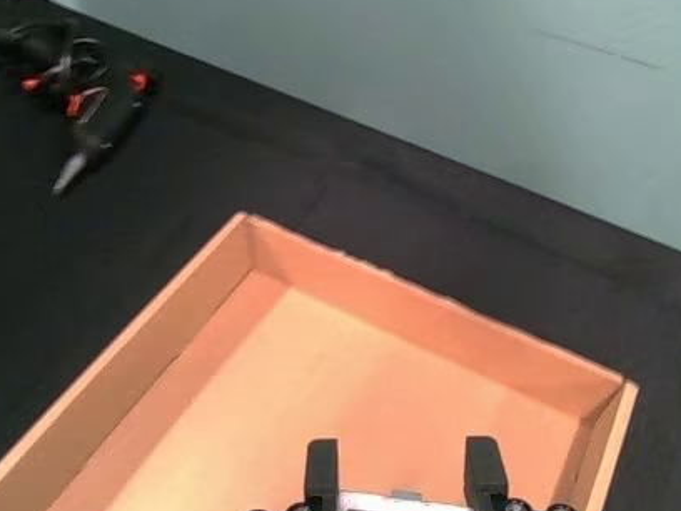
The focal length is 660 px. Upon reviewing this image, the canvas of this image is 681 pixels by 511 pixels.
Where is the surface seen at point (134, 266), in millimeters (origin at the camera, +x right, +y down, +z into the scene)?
(-112, 6, 361)

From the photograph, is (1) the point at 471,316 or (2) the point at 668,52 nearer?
(1) the point at 471,316

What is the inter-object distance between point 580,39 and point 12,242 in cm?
50.4

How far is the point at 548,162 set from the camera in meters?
0.710

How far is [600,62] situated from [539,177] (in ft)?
0.524

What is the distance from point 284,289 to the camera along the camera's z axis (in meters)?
0.350

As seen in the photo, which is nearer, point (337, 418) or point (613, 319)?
point (337, 418)

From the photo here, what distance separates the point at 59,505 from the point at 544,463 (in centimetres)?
20.7

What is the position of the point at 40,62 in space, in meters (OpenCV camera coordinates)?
(-0.197, -0.127, 0.430)

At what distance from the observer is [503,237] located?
37.7 cm

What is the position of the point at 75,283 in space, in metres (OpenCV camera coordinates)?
(-0.141, 0.015, 0.352)

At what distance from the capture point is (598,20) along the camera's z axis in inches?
22.76

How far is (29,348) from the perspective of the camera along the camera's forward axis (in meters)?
0.325

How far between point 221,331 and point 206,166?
127mm

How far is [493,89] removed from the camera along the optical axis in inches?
27.00

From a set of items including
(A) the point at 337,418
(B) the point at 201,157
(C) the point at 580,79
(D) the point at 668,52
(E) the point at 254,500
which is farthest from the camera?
(C) the point at 580,79

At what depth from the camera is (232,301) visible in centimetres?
34.4

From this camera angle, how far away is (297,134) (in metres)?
0.434

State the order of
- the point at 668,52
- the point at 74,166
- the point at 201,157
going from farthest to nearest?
the point at 668,52, the point at 201,157, the point at 74,166

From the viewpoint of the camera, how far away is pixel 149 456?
288 mm

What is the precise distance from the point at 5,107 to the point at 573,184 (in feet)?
1.806

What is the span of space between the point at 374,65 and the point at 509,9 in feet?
0.603

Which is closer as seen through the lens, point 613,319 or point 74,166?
point 613,319
